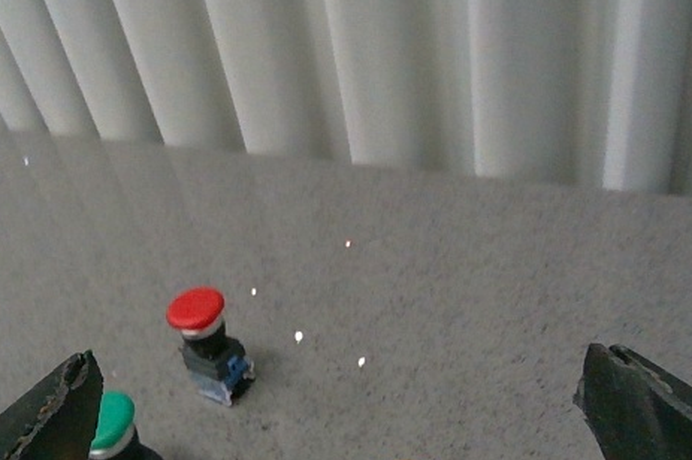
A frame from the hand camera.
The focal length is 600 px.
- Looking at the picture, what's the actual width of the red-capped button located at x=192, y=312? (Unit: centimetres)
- 3 centimetres
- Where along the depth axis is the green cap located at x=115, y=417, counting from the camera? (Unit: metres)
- 0.31 metres
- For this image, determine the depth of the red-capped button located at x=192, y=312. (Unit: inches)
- 14 inches
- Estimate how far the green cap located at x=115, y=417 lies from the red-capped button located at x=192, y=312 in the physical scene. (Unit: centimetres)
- 8 centimetres
